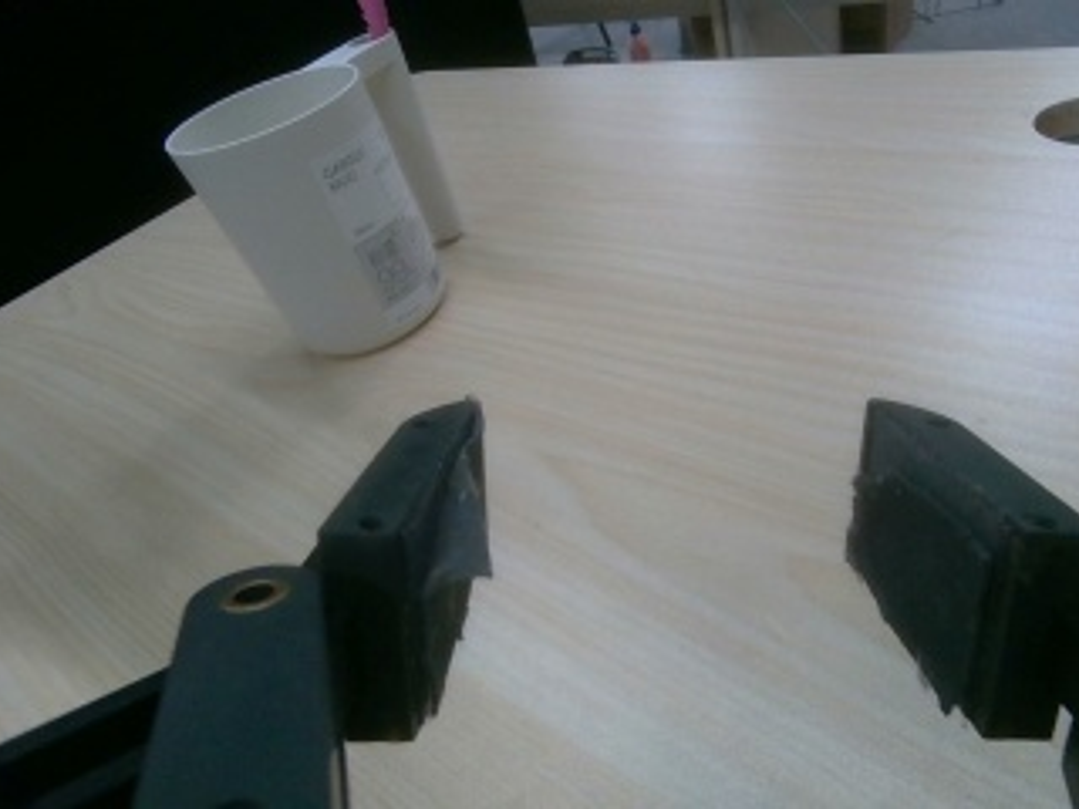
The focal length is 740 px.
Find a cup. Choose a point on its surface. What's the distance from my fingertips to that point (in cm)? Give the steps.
Where the fingertips would meet: at (663, 447), depth ≈ 11.2 cm
Cup: at (281, 153), depth ≈ 25.0 cm
Ahead = object depth - fingertip depth = 25.0 - 11.2 = 13.8 cm
Right of the fingertips ≈ -12.0 cm
Down from the fingertips ≈ -9.3 cm
Straight-line distance = √(ahead² + right² + down²) = √(13.8² + (-12.0)² + (-9.3)²) = 20.5 cm
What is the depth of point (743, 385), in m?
0.241
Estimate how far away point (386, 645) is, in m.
0.070
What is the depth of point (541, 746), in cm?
16.7
